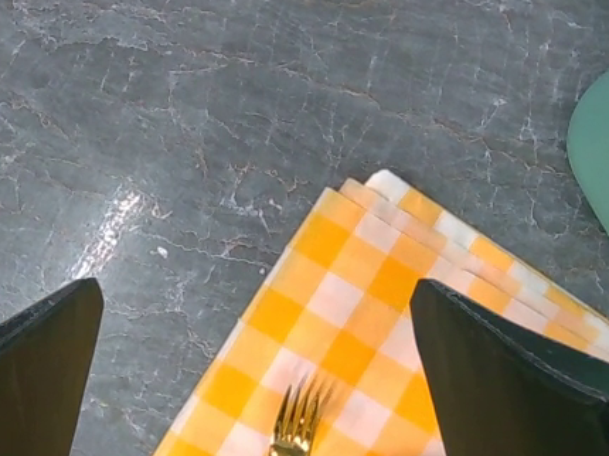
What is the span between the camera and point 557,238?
343mm

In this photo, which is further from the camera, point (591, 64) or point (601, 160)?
point (591, 64)

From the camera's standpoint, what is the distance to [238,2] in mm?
346

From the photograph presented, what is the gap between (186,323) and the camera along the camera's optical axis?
0.339 metres

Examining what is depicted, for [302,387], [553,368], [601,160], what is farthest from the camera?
[302,387]

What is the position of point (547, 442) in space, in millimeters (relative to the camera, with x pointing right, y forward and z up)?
(36, 84, -32)

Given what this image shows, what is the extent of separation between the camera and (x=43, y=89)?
0.344 meters

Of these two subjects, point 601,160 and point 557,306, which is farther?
point 557,306

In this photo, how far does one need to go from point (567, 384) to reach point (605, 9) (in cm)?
34.1

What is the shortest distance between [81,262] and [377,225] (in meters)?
0.185

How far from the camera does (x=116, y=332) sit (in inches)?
13.34

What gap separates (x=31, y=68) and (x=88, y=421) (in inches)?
8.99

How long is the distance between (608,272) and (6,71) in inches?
15.60

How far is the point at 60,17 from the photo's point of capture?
13.58 inches

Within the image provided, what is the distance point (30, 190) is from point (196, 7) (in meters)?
0.158

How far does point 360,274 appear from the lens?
334 millimetres

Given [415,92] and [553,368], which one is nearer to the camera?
[553,368]

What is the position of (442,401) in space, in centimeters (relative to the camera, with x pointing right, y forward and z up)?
(3.1, 13.0, -4.0)

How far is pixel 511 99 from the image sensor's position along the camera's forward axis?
345 mm

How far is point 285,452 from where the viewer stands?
1.084 feet

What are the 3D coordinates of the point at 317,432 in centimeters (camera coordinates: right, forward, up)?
(0.8, 33.2, -12.2)

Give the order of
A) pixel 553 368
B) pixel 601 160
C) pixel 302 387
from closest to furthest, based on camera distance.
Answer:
1. pixel 553 368
2. pixel 601 160
3. pixel 302 387

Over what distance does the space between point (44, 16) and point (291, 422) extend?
0.301m
